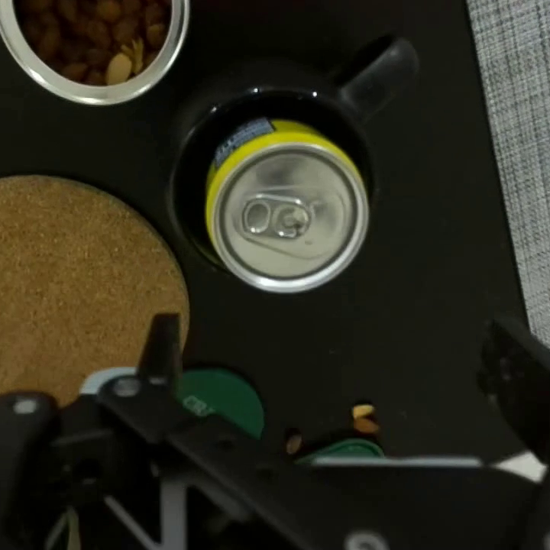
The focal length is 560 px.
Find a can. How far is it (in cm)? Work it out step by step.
Location: (285, 184)
Edges: (205, 205), (367, 205)
Apparent size = 367 - 205 = 162 px
Physical size ≈ 6.0 cm
Distance = focal length × physical size / apparent size = 560 × 6.0 / 162 = 20.7 cm
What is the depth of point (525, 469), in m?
0.45
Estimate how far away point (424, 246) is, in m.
0.37
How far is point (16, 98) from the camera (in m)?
0.32
